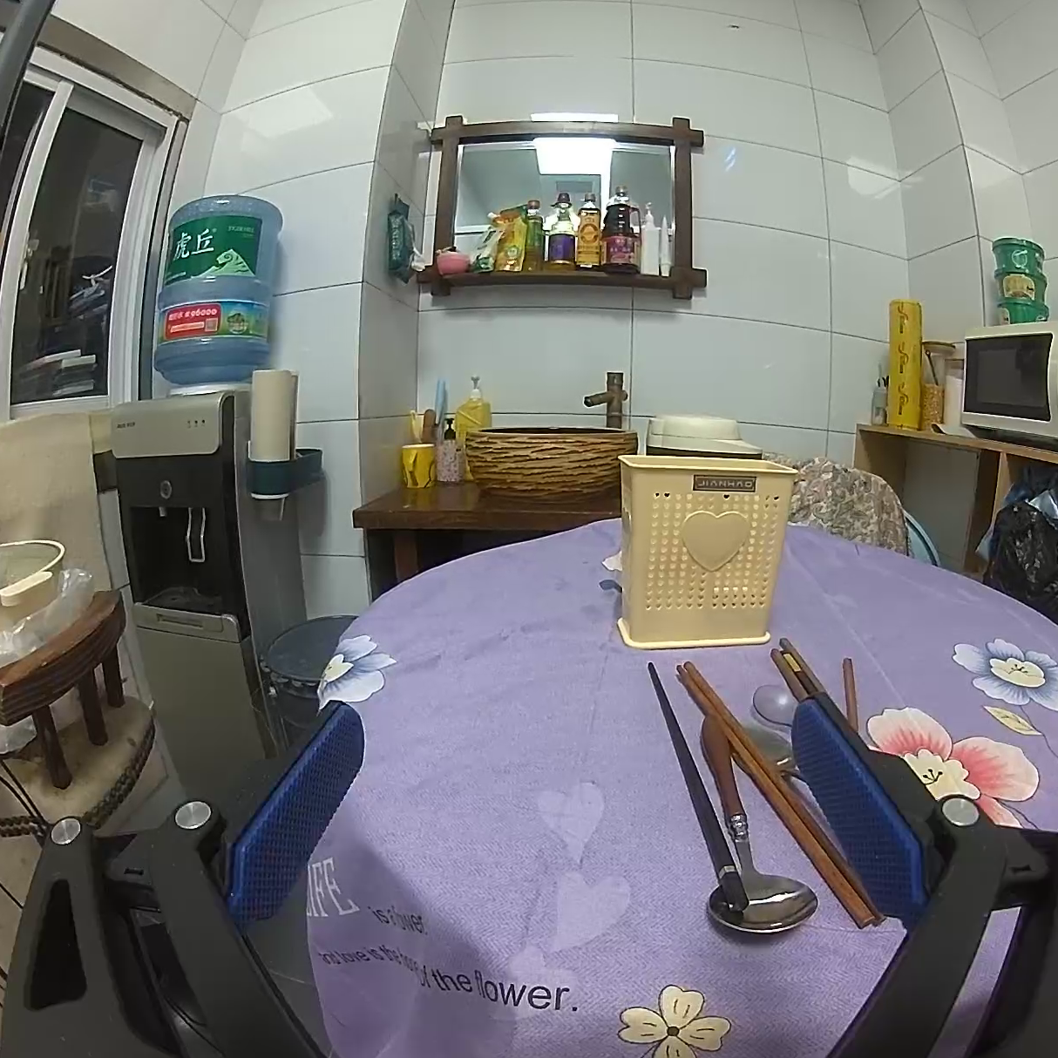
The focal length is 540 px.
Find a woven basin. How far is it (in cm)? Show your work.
Location: (515, 462)
Endpoints: (551, 428), (551, 496)
Apparent size = 496 - 428 = 68 px
Actual size: about 13.6 cm
Distance = focal length * actual size / apparent size = 540 * 13.6 / 68 = 108.0 cm
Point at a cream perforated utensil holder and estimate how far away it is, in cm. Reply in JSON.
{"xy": [704, 525], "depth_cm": 41.9}
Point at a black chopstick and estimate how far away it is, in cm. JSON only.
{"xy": [718, 851], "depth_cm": 22.5}
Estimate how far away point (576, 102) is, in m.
1.186
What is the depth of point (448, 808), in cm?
25.4
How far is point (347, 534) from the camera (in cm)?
110.3
